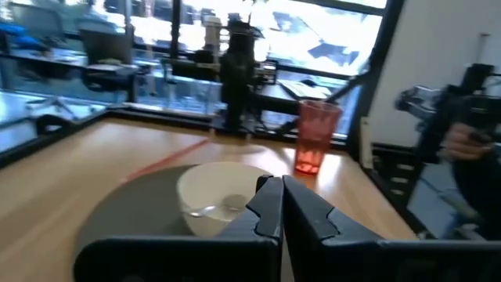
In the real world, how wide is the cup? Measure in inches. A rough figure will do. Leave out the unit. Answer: 3
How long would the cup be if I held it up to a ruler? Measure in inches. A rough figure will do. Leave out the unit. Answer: 6
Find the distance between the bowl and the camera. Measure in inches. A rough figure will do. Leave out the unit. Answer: 16
